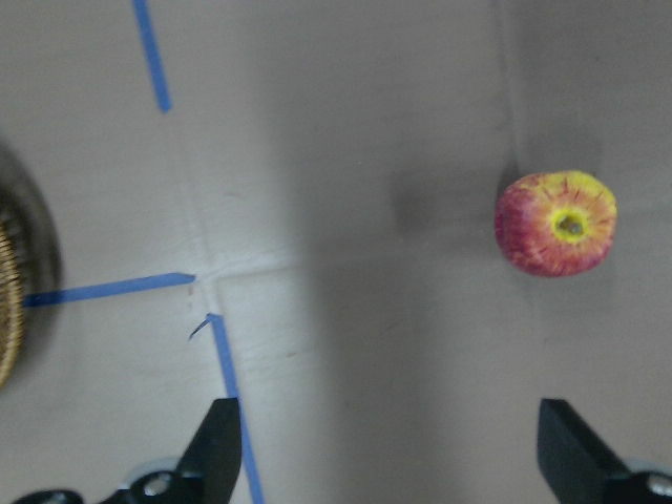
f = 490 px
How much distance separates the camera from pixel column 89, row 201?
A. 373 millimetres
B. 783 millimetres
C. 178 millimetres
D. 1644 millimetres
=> A. 373 millimetres
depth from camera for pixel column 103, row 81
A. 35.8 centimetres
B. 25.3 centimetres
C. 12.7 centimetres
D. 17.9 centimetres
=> A. 35.8 centimetres
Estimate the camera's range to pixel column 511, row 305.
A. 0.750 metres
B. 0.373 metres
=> B. 0.373 metres
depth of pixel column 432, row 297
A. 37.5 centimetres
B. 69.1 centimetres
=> A. 37.5 centimetres
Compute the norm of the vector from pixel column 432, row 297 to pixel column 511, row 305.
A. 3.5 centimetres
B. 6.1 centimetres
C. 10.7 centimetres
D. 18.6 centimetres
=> B. 6.1 centimetres
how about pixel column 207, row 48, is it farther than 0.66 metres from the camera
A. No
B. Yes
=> A. No
